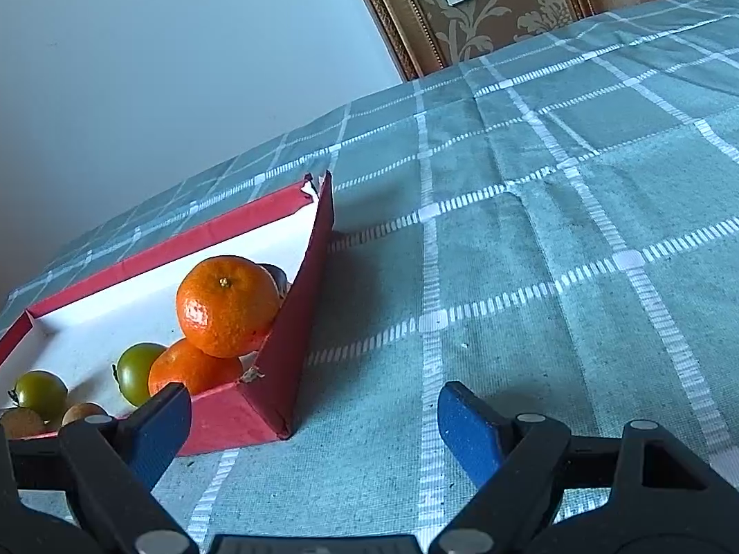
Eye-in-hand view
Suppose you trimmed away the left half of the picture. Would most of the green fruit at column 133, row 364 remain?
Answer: no
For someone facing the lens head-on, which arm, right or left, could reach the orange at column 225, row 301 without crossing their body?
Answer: right
